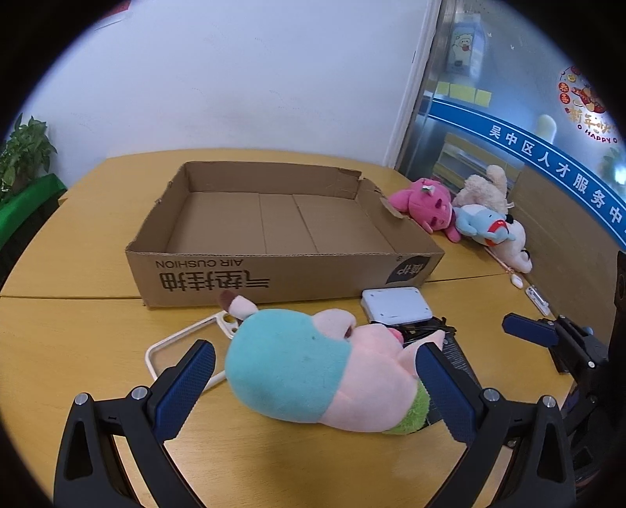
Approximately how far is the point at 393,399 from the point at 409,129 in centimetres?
119.6

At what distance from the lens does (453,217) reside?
0.584 meters

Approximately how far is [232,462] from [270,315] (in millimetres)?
152

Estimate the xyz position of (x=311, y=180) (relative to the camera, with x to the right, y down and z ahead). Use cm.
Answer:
(-0.7, -22.4, 57.0)

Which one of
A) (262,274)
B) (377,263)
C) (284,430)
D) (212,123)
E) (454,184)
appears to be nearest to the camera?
(284,430)

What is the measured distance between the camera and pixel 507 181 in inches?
23.98

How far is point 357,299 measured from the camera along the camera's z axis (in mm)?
359

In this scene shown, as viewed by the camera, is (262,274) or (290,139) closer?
(262,274)

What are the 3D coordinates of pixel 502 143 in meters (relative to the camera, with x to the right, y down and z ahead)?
(0.689, -0.466, 0.582)

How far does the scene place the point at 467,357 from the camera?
1.005 ft

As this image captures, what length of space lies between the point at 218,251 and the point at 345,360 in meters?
0.278

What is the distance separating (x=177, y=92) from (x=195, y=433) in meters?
1.022

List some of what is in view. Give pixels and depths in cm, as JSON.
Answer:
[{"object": "small white earbud case", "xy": [517, 281], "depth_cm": 50.8}, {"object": "white phone case", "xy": [176, 348], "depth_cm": 23.4}]

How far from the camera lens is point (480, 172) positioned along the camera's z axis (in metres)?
0.721

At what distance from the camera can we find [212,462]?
0.507 ft

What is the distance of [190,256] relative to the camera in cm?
22.9

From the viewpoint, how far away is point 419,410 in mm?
172

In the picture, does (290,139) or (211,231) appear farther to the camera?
(290,139)
